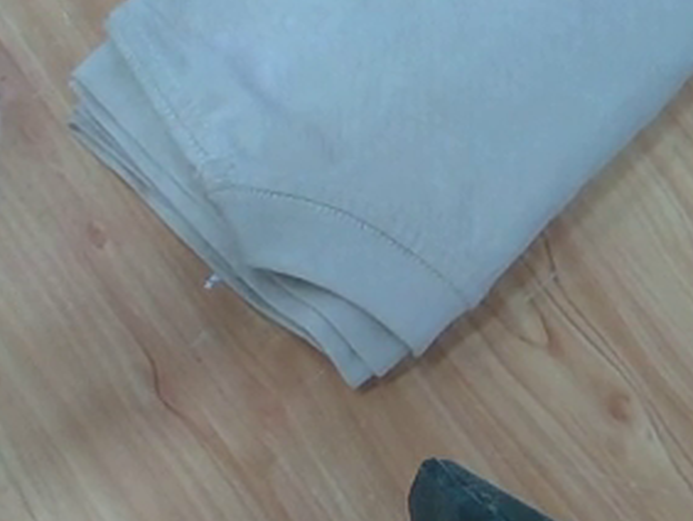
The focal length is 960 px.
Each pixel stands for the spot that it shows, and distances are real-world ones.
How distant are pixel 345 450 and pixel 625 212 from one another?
0.407ft

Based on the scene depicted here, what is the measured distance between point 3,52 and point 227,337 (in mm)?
132

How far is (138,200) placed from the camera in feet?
1.080

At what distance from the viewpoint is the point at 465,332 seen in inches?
13.00

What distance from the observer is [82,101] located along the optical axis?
31.4 cm

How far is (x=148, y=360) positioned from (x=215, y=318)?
0.087ft

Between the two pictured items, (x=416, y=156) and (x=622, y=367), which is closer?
(x=416, y=156)

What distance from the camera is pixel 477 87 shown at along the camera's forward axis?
321 millimetres

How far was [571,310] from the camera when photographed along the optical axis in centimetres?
33.6

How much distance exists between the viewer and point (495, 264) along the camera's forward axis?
12.25 inches

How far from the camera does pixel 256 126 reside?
1.008ft

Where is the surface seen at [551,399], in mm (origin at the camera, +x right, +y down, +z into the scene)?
(66, 46, 328)

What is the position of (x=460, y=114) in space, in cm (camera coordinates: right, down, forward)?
(3.4, -4.5, 31.8)

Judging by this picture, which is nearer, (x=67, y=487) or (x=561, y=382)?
(x=67, y=487)

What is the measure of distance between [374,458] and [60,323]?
0.115 m

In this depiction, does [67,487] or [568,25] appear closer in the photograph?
[67,487]

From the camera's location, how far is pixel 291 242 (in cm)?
29.9

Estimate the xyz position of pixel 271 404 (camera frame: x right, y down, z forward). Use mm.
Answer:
(-25, 48, 318)

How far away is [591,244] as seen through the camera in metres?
0.342

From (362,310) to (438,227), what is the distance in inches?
1.37

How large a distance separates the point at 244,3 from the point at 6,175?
0.101m
